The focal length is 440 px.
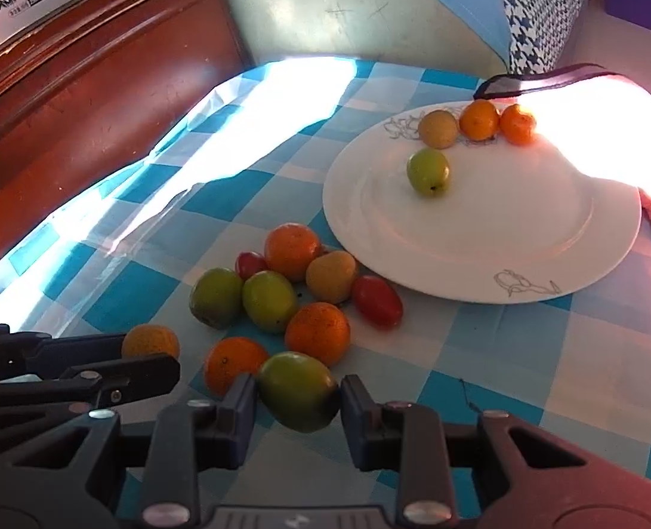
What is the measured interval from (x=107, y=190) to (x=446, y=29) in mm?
364

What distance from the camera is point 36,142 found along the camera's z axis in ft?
1.063

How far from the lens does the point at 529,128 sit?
275 mm

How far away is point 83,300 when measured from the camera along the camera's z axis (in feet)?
0.956

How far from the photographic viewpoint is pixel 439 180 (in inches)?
10.15

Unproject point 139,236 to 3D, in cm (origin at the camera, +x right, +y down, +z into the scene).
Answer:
(-14.5, -2.3, 32.5)

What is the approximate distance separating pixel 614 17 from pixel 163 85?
1683mm

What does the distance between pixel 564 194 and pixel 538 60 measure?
0.967ft

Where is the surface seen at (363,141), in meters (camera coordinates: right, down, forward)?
(0.029, -0.091, 0.318)

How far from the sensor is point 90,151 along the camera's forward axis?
0.376 meters

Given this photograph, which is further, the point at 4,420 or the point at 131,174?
the point at 131,174

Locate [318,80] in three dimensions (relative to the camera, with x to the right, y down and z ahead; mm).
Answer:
(-5, -195, 444)

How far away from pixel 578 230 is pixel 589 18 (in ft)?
5.219

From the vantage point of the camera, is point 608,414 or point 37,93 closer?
point 608,414

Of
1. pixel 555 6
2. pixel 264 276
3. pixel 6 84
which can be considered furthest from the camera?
pixel 555 6

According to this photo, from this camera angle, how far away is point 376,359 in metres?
0.206

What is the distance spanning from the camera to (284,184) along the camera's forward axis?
1.064 feet

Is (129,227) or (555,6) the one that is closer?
(129,227)

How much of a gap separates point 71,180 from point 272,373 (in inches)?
13.37

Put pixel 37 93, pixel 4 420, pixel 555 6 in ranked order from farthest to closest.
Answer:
pixel 555 6
pixel 37 93
pixel 4 420

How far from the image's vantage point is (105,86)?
367 millimetres

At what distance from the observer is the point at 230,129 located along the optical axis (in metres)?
0.421

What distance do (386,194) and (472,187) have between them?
5.6 centimetres
